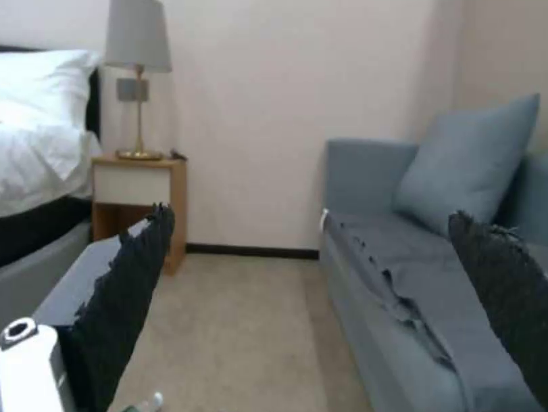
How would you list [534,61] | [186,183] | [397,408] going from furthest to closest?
1. [186,183]
2. [534,61]
3. [397,408]

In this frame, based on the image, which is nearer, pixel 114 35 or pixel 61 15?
pixel 114 35

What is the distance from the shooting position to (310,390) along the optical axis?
1.02 m

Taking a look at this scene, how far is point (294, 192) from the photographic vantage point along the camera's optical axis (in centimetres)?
202.1

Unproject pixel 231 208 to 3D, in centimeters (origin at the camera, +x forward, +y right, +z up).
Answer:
(202.0, -25.8, -1.3)

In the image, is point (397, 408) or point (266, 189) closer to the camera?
point (397, 408)

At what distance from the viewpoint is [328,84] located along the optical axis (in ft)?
6.40

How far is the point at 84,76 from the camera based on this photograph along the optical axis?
1.81 meters

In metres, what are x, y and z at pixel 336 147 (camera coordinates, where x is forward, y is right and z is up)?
(1.870, 0.358, 0.250)

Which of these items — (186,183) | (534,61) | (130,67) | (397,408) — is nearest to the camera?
(397,408)

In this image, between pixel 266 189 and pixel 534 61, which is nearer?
pixel 534 61

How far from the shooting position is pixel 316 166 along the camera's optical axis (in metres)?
2.00

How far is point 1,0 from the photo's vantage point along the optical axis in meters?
1.86

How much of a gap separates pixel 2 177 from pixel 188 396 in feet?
2.67

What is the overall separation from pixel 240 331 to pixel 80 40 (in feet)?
5.12

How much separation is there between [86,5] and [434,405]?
2.17 m

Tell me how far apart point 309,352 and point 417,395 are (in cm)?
61.8

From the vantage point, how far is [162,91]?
194.3cm

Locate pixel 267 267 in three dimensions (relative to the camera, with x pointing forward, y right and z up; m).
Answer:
(1.903, -0.034, -0.267)

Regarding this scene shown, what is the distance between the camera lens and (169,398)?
95.3cm

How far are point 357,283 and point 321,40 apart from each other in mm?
1262

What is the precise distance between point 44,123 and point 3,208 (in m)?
0.33

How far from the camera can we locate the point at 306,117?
77.59 inches
